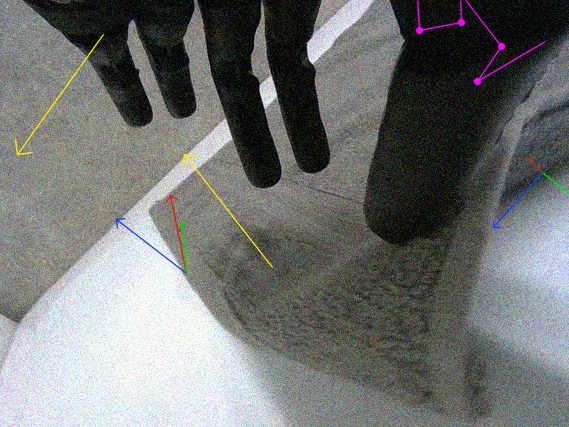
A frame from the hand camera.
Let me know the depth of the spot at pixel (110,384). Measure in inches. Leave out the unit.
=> 9.7
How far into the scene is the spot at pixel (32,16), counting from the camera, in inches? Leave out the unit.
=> 20.0
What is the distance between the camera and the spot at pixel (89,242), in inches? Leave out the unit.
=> 23.5
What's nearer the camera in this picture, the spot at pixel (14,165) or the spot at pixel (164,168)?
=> spot at pixel (14,165)
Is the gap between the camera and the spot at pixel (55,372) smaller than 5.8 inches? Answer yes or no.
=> no
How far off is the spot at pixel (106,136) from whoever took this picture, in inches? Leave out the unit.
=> 22.9
